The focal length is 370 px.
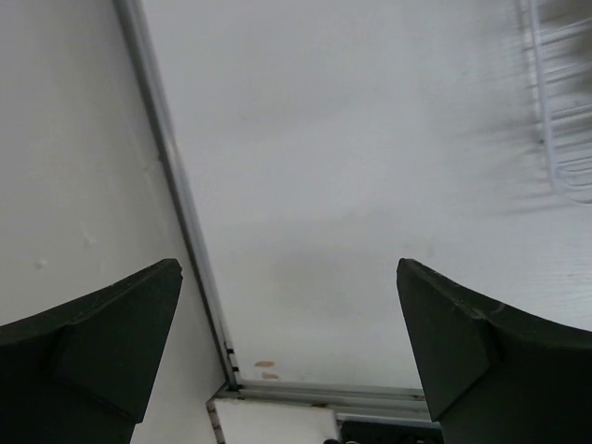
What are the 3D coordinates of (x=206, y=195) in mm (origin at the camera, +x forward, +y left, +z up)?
(475, 116, 34)

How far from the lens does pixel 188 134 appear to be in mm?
465

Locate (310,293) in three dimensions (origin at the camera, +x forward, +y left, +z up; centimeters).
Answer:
(44.3, -1.7, -8.7)

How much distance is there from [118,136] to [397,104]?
1.209 feet

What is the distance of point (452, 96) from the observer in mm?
336

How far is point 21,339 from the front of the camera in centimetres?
7.2

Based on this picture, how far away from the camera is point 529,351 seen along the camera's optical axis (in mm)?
62

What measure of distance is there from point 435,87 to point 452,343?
1.000ft

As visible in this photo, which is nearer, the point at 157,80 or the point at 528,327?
the point at 528,327

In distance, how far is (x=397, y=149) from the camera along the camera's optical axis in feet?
1.200

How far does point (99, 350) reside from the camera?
0.093m

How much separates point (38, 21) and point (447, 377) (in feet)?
1.790

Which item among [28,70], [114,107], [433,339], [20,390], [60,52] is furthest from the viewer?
[114,107]

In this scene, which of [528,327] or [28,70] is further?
[28,70]

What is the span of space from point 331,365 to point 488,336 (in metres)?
0.407

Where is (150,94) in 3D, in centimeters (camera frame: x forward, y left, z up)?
(48.2, 19.2, 16.7)

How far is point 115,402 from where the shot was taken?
0.328ft

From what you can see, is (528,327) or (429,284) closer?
(528,327)

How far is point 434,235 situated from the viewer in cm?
36.9

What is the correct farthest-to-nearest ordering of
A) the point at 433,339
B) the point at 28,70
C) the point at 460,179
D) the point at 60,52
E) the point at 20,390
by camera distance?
1. the point at 60,52
2. the point at 28,70
3. the point at 460,179
4. the point at 433,339
5. the point at 20,390

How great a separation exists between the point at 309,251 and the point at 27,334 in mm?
362

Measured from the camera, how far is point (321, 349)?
1.488 feet

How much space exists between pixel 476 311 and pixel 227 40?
0.417 meters
